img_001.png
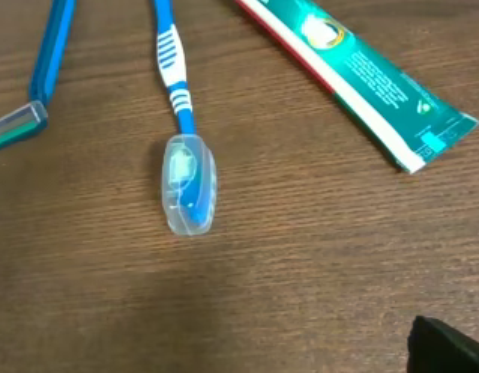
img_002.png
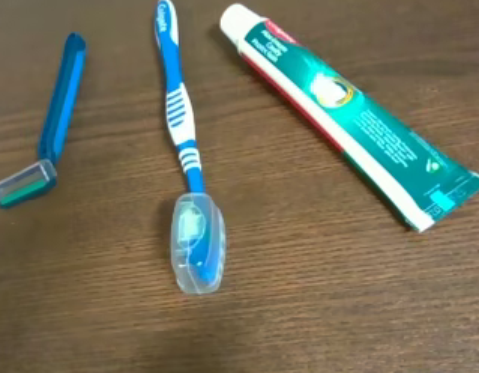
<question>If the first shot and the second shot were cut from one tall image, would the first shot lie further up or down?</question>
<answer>down</answer>
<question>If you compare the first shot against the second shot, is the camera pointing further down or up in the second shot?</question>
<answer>up</answer>
